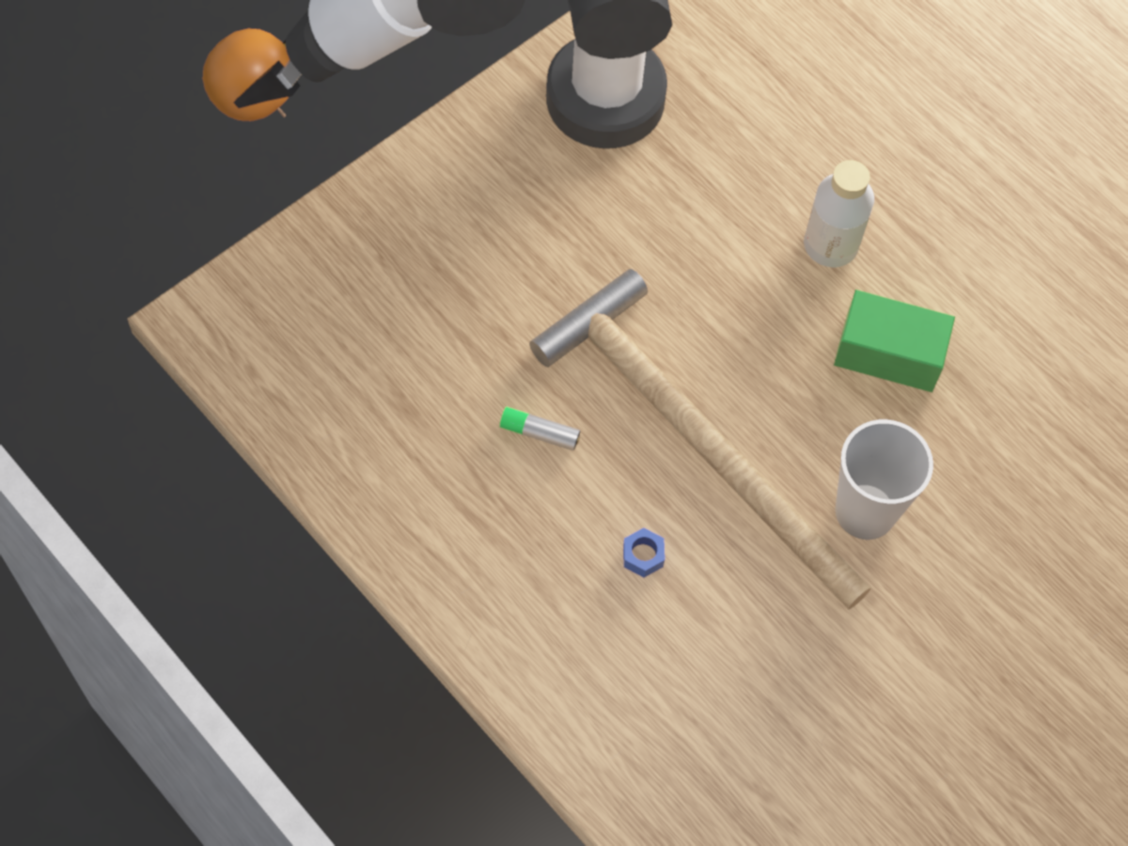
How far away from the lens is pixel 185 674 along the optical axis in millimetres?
1337

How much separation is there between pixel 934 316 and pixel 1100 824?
0.431m

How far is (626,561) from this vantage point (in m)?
1.584

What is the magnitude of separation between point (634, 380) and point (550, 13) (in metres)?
1.190

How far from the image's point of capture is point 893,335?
164.5cm

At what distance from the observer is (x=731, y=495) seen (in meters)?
1.628

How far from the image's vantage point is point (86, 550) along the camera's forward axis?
1373 millimetres

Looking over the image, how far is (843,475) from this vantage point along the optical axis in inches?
60.48

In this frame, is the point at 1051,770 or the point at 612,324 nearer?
the point at 1051,770

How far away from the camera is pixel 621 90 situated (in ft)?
5.669

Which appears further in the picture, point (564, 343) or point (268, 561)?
point (268, 561)

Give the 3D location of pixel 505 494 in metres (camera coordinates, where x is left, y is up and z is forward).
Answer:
(0.048, -0.059, 1.622)

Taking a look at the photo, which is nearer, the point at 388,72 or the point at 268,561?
the point at 268,561

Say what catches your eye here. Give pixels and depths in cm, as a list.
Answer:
- nut (648,540): 159.8 cm
- cup (881,474): 161.3 cm

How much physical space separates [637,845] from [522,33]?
4.835ft

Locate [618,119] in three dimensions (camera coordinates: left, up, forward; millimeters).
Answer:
(-47, 266, 1743)

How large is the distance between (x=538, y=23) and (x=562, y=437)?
3.986 feet

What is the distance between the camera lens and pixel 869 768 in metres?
1.532
